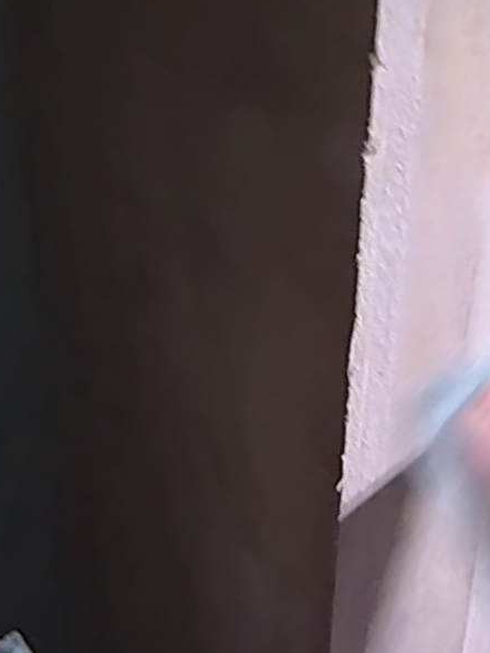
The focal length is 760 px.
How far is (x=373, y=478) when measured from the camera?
0.272 m

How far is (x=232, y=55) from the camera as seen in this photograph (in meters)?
0.860

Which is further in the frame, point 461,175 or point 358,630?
point 358,630

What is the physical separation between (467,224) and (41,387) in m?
0.774

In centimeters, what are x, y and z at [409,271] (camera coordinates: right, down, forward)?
(5.5, -1.8, 25.4)

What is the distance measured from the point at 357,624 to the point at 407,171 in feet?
0.569

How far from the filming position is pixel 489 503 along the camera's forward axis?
6.42 inches

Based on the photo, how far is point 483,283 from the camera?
0.269m

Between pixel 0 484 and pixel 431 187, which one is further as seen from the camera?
pixel 0 484

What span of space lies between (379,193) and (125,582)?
2.562 ft

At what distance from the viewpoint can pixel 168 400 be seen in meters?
0.958

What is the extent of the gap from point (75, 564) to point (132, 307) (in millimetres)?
326

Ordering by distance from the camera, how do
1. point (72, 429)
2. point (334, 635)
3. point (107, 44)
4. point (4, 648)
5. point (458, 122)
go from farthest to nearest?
point (72, 429), point (107, 44), point (4, 648), point (334, 635), point (458, 122)

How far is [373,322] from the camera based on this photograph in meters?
0.255

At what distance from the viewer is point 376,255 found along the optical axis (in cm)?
24.6

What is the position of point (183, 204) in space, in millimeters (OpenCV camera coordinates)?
(-75, -145, 922)

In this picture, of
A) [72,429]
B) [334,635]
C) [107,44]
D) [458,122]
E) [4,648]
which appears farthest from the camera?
[72,429]

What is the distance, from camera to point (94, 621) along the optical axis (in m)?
0.895

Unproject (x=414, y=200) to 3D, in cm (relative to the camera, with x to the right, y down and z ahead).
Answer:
(5.4, -4.0, 24.7)

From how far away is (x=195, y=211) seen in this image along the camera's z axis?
0.926 meters

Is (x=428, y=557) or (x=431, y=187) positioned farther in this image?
(x=428, y=557)

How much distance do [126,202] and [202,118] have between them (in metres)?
0.135

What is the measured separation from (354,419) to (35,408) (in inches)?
29.61
